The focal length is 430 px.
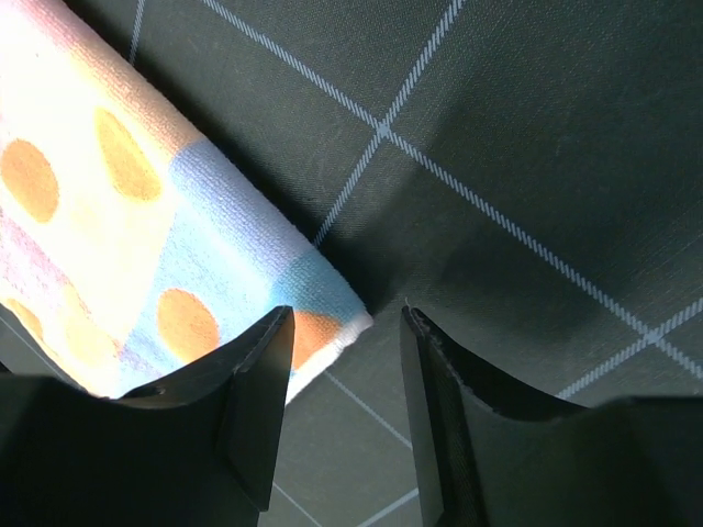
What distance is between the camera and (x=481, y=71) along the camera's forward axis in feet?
0.40

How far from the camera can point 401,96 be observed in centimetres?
13.4

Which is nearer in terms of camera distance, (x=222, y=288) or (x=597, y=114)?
(x=597, y=114)

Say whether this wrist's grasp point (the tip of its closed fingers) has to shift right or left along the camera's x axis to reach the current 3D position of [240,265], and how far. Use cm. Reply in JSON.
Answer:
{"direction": "left", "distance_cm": 4.2}

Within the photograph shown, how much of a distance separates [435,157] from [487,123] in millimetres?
19

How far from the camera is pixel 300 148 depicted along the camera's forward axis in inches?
6.22

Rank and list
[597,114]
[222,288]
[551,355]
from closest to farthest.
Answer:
[597,114] → [551,355] → [222,288]

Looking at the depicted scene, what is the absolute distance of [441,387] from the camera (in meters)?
0.09

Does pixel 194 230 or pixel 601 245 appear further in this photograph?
pixel 194 230

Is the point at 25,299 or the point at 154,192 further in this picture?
the point at 25,299

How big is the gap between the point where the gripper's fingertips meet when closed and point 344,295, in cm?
1.0

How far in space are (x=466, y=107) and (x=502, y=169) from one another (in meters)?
0.02

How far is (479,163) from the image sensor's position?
131 mm

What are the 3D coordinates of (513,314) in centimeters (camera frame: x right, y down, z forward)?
(5.4, 1.7, 14.6)

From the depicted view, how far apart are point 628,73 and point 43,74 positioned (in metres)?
0.22

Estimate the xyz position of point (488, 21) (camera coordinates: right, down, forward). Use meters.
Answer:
(0.036, -0.065, 0.115)

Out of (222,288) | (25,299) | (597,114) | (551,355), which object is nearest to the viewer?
(597,114)

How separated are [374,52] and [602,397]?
135 millimetres

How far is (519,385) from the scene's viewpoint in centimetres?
8.3

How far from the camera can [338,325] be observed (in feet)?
0.52

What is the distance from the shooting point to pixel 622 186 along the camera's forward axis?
116 mm

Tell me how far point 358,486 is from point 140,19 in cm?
23.7

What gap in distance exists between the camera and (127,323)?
0.804ft

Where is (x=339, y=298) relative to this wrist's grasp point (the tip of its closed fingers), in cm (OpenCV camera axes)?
(-0.2, -0.5, 0.7)

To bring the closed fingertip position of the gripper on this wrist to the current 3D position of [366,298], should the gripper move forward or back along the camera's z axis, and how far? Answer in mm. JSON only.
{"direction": "forward", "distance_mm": 22}

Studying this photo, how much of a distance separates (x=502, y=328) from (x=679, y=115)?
8.0 cm

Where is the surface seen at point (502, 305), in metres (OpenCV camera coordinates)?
(0.051, 0.015, 0.146)
